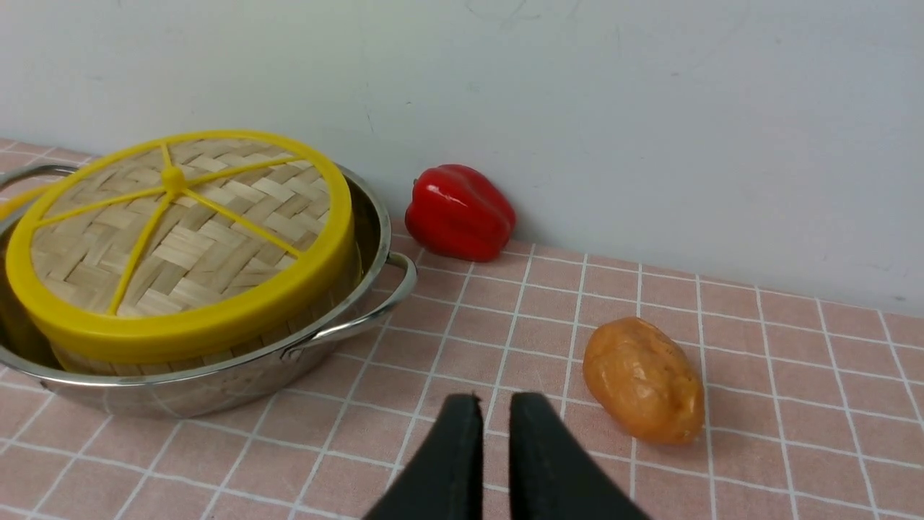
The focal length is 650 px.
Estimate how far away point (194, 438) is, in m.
0.41
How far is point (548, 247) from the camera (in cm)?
59.1
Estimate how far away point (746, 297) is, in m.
0.54
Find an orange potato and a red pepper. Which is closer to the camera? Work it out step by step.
Orange potato: pixel (642, 379), depth ≈ 39.4 cm
Red pepper: pixel (459, 213), depth ≈ 53.2 cm
Comparison: 39.4 < 53.2
Answer: orange potato
